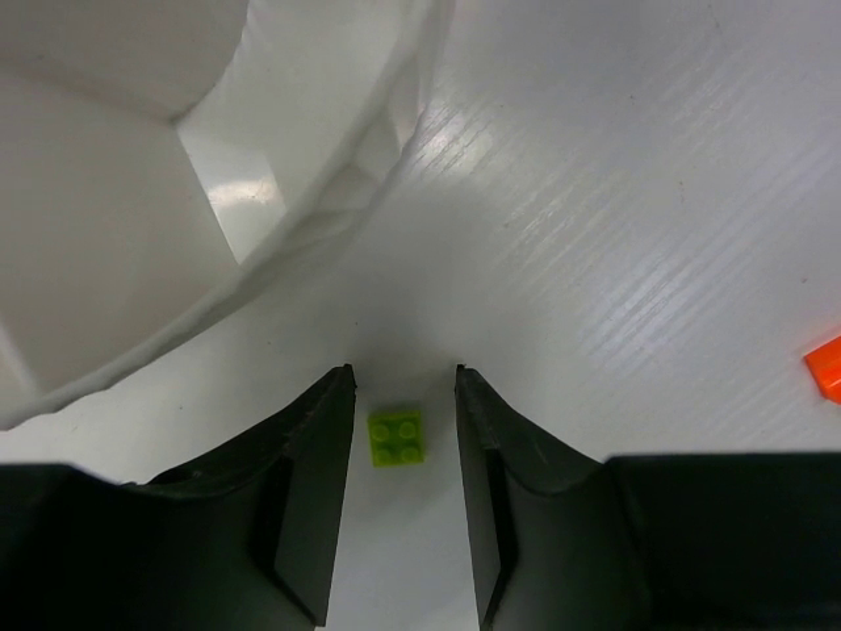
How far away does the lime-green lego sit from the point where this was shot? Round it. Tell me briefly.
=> Depth: 15 centimeters.
